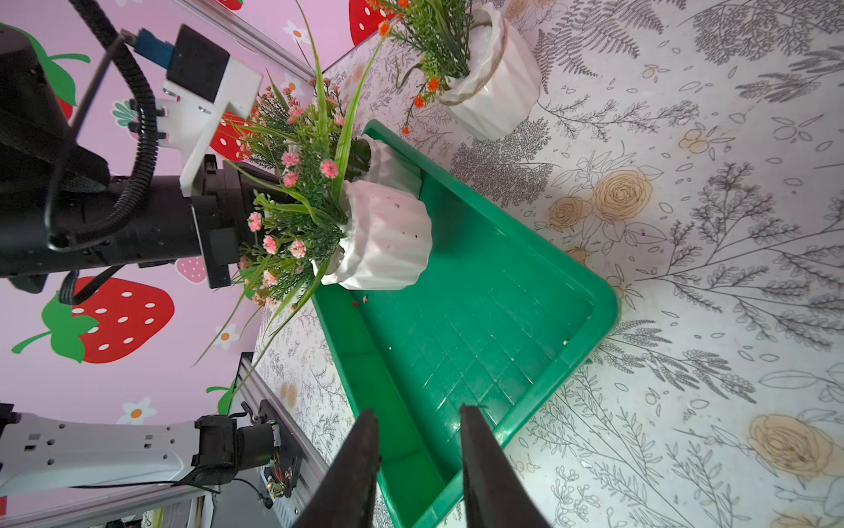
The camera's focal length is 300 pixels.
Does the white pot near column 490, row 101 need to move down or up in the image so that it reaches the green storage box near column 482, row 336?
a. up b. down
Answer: b. down
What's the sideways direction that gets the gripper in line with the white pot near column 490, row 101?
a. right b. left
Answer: a. right
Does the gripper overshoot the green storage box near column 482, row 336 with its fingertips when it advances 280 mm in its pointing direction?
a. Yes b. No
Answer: a. Yes
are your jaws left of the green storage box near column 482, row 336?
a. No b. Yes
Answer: b. Yes
